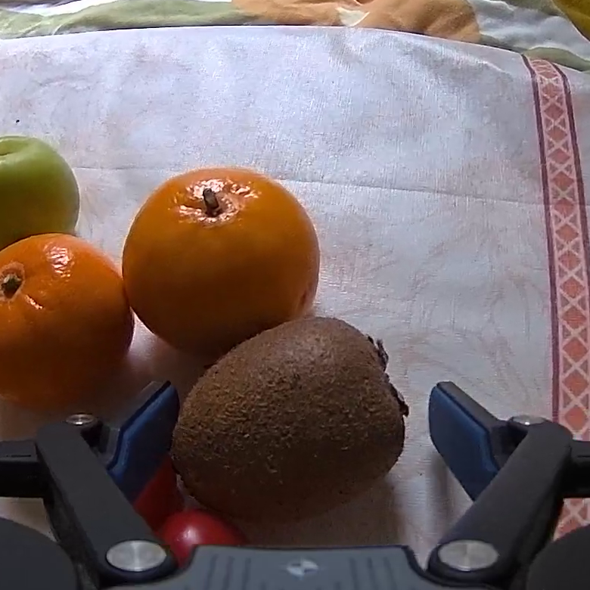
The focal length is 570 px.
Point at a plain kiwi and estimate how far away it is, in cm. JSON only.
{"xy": [293, 423], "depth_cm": 13.2}
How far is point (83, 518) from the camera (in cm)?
6.5
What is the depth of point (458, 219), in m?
0.209
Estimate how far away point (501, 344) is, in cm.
17.9
